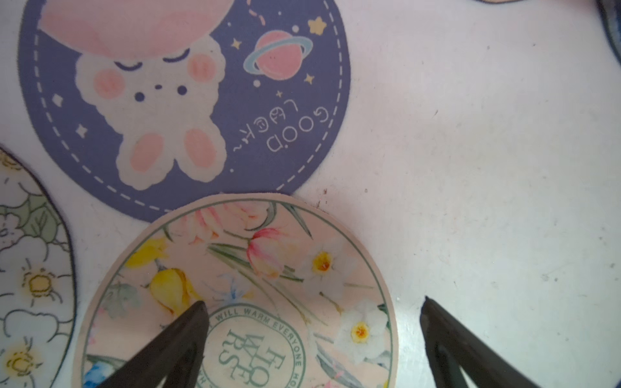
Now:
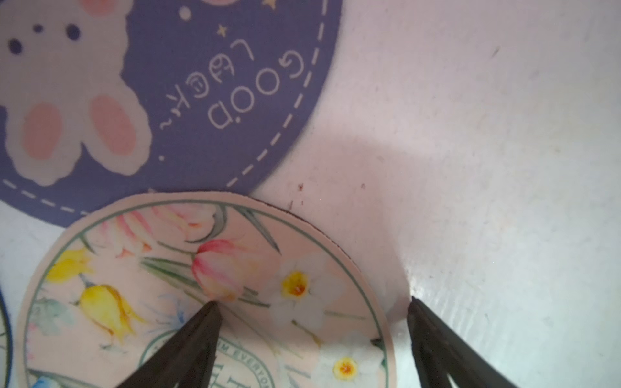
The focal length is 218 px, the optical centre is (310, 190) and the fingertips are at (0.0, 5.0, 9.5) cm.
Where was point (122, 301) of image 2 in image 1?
[186, 282]
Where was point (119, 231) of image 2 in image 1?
[195, 223]
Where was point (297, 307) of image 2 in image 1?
[323, 280]
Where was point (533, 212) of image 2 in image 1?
[472, 207]
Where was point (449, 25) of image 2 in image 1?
[409, 97]
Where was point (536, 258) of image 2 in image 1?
[479, 239]
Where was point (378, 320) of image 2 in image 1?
[382, 289]
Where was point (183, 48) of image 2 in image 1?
[254, 102]
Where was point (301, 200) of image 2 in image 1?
[326, 200]
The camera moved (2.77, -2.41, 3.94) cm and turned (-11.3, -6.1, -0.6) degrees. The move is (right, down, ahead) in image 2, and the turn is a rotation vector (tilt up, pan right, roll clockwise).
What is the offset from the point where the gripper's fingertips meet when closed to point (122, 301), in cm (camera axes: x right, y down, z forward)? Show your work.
Match in image 1: (186, 282)
Lens distortion: small
Corrected for the turn = (186, 282) rotated by (11.3, 6.1, 0.6) degrees = (220, 230)
Shift in x = 220 − 122 = 98 px
Pixels from centre = 220 − 310 = -90 px
Depth = (focal length × move right − pixels from centre × move ahead) ÷ shift = (218 × 2.77 − (-90) × 3.94) ÷ 98 = (603.86 − (-354.6)) ÷ 98 = 958.46 ÷ 98 = 9.8 cm
Right of the camera ≈ -8.5 cm
Down from the camera ≈ 4.7 cm
Offset = (right, down, depth) − fingertips = (-8.5, 4.7, 9.8) − (0.0, 5.0, 9.5) = (-8.5, -0.3, 0.3) cm
Between the fingers? no
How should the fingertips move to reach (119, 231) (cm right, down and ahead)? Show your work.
Match in image 1: (195, 223)
Lens distortion: small
Corrected for the turn = (195, 223) rotated by (11.3, 6.1, 0.6) degrees = (224, 178)
Shift in x = 224 − 119 = 105 px
Pixels from centre = 224 − 310 = -86 px
Depth = (focal length × move right − pixels from centre × move ahead) ÷ shift = (218 × 2.77 − (-86) × 3.94) ÷ 105 = (603.86 − (-338.84)) ÷ 105 = 942.7 ÷ 105 = 9.0 cm
Right of the camera = (x − centre x) × depth ÷ focal length = (119 − 310) × 9.0 ÷ 218 = -7.9 cm
Down from the camera = (y − centre y) × depth ÷ focal length = (231 − 190) × 9.0 ÷ 218 = 1.7 cm
Offset = (right, down, depth) − fingertips = (-7.9, 1.7, 9.0) − (0.0, 5.0, 9.5) = (-7.9, -3.3, -0.5) cm
Between the fingers? no
